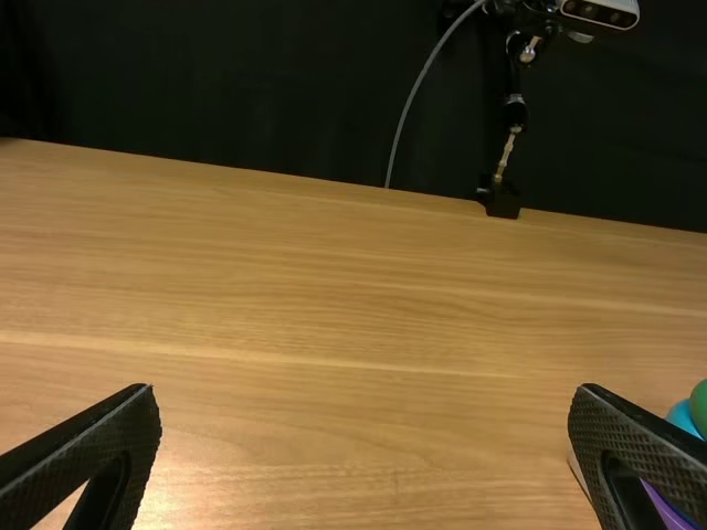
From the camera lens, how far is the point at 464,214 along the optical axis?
1.933 ft

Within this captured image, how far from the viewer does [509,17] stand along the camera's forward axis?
0.471 meters

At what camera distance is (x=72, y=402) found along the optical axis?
9.89 inches

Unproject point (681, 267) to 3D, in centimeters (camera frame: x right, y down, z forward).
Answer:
(42.9, 0.7, 56.6)

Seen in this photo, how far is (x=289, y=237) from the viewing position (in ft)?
1.498

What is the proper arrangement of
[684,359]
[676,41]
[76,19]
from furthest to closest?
[676,41]
[76,19]
[684,359]

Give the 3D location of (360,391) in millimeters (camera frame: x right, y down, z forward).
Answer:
(3, 88, 297)

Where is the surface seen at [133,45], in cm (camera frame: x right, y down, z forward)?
(-30.9, -30.1, 59.2)

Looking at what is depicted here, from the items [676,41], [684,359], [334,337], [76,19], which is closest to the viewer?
[334,337]

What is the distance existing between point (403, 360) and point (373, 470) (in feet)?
0.319

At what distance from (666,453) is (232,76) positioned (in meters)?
0.667

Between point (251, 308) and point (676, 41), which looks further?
point (676, 41)

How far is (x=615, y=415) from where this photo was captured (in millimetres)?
70

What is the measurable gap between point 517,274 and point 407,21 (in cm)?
37.7

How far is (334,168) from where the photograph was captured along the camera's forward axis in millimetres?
691

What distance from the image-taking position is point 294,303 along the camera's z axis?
36.5 cm

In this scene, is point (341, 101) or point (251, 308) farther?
point (341, 101)

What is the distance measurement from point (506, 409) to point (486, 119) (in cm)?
48.8

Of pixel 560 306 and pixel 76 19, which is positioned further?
pixel 76 19

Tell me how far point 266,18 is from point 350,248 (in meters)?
0.359

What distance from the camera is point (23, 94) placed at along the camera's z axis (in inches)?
23.86

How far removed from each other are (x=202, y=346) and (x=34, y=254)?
0.182 meters

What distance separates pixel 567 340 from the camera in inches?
15.22
